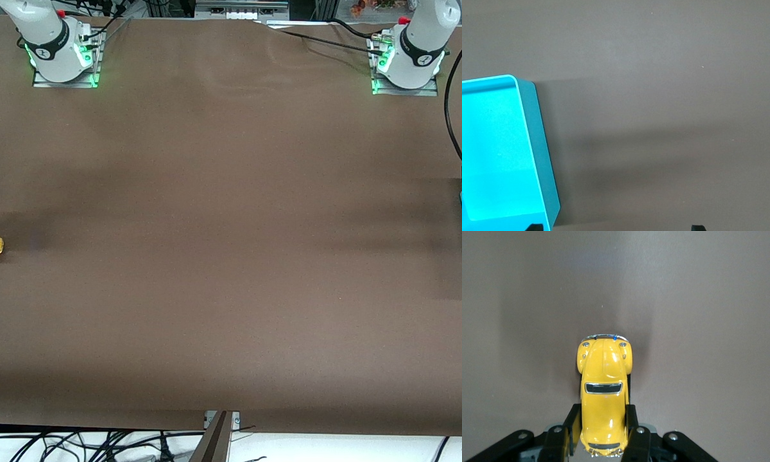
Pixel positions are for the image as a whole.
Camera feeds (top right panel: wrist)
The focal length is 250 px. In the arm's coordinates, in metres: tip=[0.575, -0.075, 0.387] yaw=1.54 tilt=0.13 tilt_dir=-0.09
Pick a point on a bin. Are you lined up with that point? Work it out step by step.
Bin: pixel (542, 152)
Going straight down, the gripper lands at: (631, 123)
Offset right in the image ≈ -0.185 m
Offset up in the image ≈ -0.050 m
Image right, in the arm's axes = (cos(yaw), sin(yaw)) = (cos(1.54), sin(1.54)) = (0.031, 1.000)
Image up, in the arm's axes = (-sin(yaw), cos(yaw)) = (-1.000, 0.031)
Move = offset right · image right + offset up · image up = -0.185 · (0.031, 1.000) + (-0.050) · (-1.000, 0.031) = (0.044, -0.187) m
Target = tip + move = (0.575, -0.075) + (0.044, -0.187) = (0.619, -0.262) m
Distance to move = √(0.044² + (-0.187)²) = 0.192 m
Lined up (within 0.02 m)? 0.192 ≥ 0.02, so no
